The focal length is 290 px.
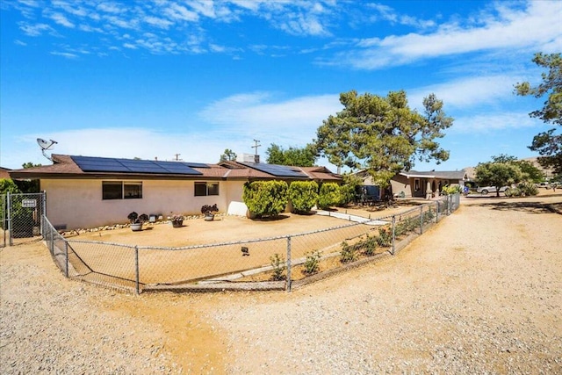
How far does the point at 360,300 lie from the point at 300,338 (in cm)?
205

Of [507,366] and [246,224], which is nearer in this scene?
[507,366]

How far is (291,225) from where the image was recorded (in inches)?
650

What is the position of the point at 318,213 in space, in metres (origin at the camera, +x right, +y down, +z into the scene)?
(2.72, 1.92, 21.03)

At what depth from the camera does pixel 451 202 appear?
19.5 meters

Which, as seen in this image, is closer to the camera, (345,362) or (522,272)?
(345,362)

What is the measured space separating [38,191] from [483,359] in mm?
18015

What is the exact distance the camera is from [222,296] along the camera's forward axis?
656 centimetres

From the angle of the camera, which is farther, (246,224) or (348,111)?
(348,111)

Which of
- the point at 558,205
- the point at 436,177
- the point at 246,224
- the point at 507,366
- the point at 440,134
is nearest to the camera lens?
the point at 507,366

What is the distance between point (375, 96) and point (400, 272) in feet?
79.8

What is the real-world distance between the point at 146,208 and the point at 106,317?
40.1ft

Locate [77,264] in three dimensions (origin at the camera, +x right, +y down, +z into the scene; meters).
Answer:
(-6.17, 2.34, 8.75)

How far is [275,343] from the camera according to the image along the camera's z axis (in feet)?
15.4

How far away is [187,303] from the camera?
625 cm

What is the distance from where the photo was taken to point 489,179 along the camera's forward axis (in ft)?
121

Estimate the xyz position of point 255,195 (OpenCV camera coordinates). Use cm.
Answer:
(-153, 48, 1766)

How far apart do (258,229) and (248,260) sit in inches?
230

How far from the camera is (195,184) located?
19.3 m

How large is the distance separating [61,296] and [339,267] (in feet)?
22.5

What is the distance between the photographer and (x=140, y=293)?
6.70m

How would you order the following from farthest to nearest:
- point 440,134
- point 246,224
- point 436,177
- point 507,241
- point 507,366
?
point 436,177, point 440,134, point 246,224, point 507,241, point 507,366

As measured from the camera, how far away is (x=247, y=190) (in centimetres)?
1816
